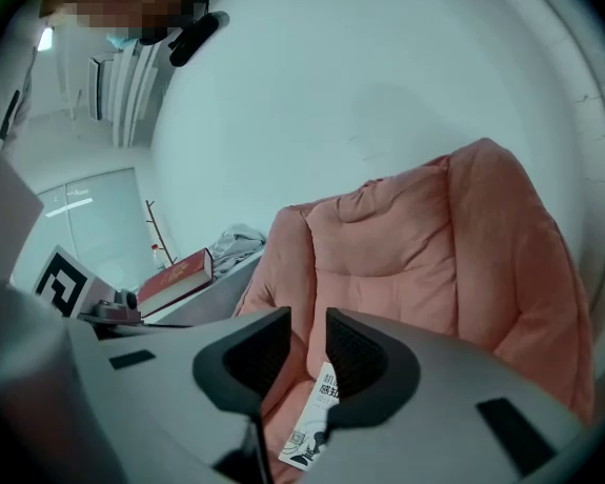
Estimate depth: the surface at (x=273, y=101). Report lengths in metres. The distance from the camera to the surface at (x=273, y=101) is 0.509 metres.
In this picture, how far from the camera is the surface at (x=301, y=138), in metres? From the viewpoint of this photo, the surface at (x=301, y=138) is 0.510 metres away.
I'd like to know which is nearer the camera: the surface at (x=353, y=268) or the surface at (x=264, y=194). The nearer to the camera, of the surface at (x=353, y=268) and the surface at (x=264, y=194), is the surface at (x=353, y=268).
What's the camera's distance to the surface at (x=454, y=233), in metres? The camera sees the surface at (x=454, y=233) at a depth of 0.231 metres.
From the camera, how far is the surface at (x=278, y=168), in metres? The camera sees the surface at (x=278, y=168) at a depth of 0.608 metres.
